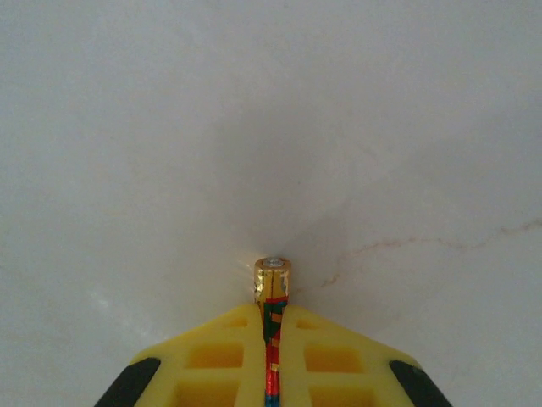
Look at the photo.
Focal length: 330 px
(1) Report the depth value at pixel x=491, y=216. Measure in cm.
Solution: 9.3
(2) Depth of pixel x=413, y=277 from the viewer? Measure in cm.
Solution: 9.6
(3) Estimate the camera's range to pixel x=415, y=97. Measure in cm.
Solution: 8.7
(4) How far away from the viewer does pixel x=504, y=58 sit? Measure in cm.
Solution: 8.6
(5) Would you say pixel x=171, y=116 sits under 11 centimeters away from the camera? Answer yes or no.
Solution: yes
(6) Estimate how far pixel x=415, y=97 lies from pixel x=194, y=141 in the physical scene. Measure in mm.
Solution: 60
